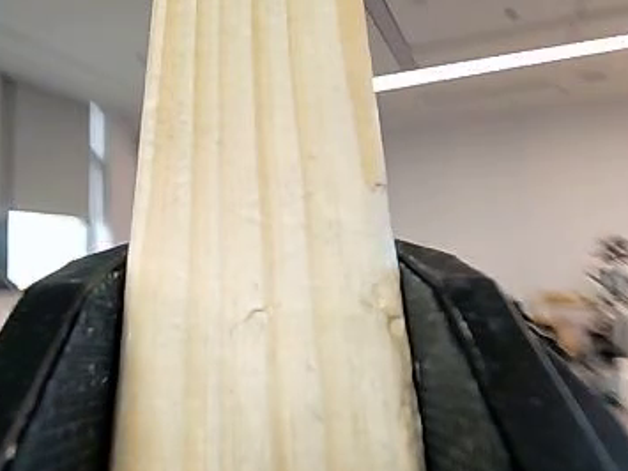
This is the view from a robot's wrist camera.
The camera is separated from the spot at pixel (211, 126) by 3.5 inches.
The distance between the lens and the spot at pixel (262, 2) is 3.8 inches.
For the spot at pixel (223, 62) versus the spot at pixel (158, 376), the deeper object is the spot at pixel (223, 62).
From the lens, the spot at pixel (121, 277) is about 3.1 inches away.
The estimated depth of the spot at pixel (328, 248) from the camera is 3.2 inches.
